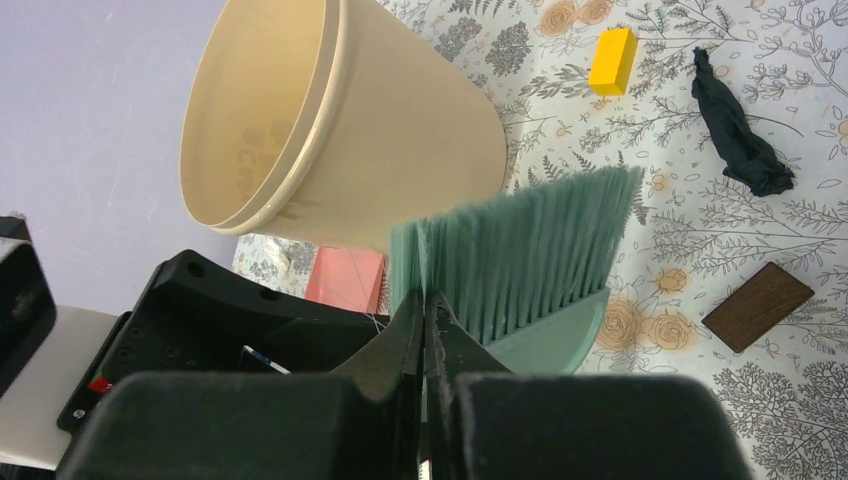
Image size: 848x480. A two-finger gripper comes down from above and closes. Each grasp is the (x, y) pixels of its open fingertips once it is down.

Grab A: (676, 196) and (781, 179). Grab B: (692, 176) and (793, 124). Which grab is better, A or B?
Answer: B

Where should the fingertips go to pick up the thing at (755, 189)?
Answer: [[692, 139], [760, 103]]

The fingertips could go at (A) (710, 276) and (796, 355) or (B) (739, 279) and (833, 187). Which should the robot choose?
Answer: A

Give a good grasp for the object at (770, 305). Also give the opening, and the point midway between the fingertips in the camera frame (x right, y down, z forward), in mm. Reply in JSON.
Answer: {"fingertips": [[722, 282], [793, 338]], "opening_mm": 52, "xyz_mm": [225, 44, 294]}

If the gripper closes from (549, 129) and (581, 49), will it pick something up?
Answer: No

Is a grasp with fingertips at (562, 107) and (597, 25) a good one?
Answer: No

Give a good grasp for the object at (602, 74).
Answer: [[580, 72], [655, 65]]

